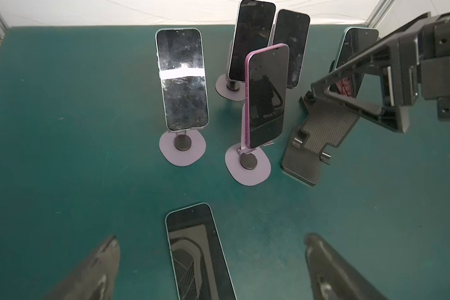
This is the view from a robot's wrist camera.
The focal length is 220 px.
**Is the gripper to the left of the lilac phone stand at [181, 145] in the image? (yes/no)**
No.

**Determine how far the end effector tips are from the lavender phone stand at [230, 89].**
43.7 cm.

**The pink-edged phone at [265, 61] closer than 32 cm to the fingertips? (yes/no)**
Yes.

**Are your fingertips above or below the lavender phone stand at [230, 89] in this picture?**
Below.

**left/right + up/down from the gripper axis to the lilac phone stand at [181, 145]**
Left by 5.1 cm / down by 12.5 cm.

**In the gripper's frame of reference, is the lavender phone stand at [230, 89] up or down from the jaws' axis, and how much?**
Down by 7.0 cm.

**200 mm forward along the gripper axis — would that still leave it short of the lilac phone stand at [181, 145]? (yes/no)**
Yes.

